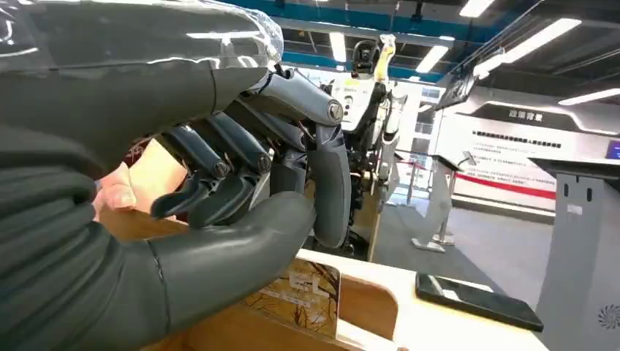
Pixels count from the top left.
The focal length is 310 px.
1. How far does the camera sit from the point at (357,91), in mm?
Approximately 1799 millimeters.
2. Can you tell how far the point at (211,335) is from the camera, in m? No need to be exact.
It's roughly 0.13 meters from the lens.
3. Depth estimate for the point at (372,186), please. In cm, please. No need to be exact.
Close to 212 centimeters.
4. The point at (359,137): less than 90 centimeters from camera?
no
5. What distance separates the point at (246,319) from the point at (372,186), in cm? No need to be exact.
I get 204 centimeters.
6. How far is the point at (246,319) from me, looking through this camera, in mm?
Roughly 123 millimeters from the viewpoint.
